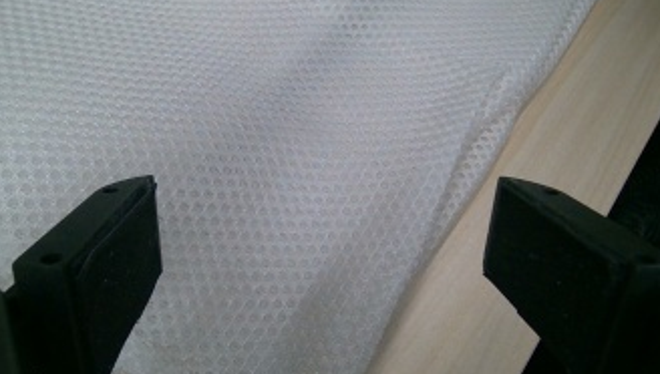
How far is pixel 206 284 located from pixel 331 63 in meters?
0.10

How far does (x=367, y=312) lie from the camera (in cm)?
15.2

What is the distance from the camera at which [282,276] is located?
0.15 meters

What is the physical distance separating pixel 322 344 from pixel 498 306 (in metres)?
0.07

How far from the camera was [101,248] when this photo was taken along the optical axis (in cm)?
7.1

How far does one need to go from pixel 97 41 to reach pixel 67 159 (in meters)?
0.05

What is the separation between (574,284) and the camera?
0.08 metres

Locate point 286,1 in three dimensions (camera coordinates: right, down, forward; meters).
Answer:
(-0.019, -0.080, 0.189)

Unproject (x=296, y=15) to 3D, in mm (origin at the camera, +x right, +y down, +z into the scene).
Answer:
(-15, -73, 188)

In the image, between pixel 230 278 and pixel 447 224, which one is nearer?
pixel 230 278

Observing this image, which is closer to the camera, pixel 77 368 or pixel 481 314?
pixel 77 368

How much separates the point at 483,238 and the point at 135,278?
131mm

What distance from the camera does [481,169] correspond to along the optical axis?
0.18m

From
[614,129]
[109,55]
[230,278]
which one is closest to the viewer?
[230,278]

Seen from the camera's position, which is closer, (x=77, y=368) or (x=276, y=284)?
(x=77, y=368)

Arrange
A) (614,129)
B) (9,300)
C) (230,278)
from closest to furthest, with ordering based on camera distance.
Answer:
(9,300) < (230,278) < (614,129)

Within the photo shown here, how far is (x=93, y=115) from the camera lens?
15.3 cm

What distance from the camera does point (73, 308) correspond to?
6.4 centimetres

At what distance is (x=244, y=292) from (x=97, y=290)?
0.251 ft

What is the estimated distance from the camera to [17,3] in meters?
0.16

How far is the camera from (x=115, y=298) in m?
0.08

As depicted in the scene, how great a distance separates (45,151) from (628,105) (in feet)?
0.79

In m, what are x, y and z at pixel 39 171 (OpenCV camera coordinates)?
(-0.099, -0.005, 0.141)
